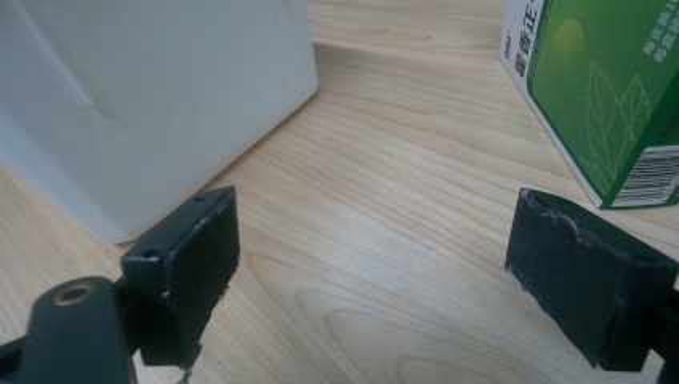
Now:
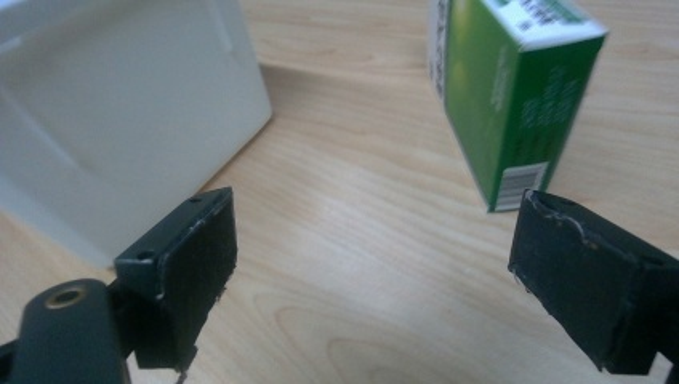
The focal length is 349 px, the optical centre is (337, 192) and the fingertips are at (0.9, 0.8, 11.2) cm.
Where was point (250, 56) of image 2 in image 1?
[303, 14]
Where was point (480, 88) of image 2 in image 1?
[609, 49]
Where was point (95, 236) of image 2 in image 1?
[109, 203]
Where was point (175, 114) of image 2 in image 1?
[214, 64]
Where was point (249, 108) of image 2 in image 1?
[295, 74]
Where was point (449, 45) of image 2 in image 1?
[549, 5]
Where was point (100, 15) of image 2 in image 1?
out of view
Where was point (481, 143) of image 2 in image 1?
[602, 116]
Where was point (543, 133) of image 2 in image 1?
out of view
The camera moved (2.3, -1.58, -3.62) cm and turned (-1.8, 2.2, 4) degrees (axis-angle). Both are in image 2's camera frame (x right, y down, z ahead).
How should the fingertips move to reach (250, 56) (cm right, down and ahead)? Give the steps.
In image 1: (303, 14)
Lens distortion: small
Corrected for the turn = (303, 14) rotated by (1.8, -2.2, -4) degrees = (276, 2)
Disparity in y = 2 − 56 = -54 px
Pixels from centre = 2 − 192 = -190 px
Depth = (focal length × move down − pixels from centre × move ahead) / disparity = (349 × (-1.58) − (-190) × (-3.62)) / (-54) = (-551.42 − 687.8) / (-54) = -1239.22 / (-54) = 22.9 cm
Right of the camera = (x − centre x) × depth / focal length = (250 − 337) × 22.9 / 349 = -5.7 cm
Down from the camera = (y − centre y) × depth / focal length = (56 − 192) × 22.9 / 349 = -8.9 cm
Offset = (right, down, depth) − fingertips = (-5.7, -8.9, 22.9) − (0.9, 0.8, 11.2) = (-6.6, -9.7, 11.7) cm
Between the fingers? no
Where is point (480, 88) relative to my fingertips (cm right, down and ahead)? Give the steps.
In image 1: (609, 49)
Lens distortion: small
Corrected for the turn = (609, 49) rotated by (1.8, -2.2, -4) degrees = (581, 22)
Disparity in x = 581 − 480 = 101 px
Pixels from centre = 581 − 337 = 244 px
Depth = (focal length × move right − pixels from centre × move ahead) / disparity = (349 × 2.3 − 244 × (-3.62)) / 101 = (802.7 − (-883.28)) / 101 = 1685.98 / 101 = 16.7 cm
Right of the camera = (x − centre x) × depth / focal length = (480 − 337) × 16.7 / 349 = 6.8 cm
Down from the camera = (y − centre y) × depth / focal length = (88 − 192) × 16.7 / 349 = -5.0 cm
Offset = (right, down, depth) − fingertips = (6.8, -5.0, 16.7) − (0.9, 0.8, 11.2) = (5.9, -5.8, 5.5) cm
Between the fingers? no
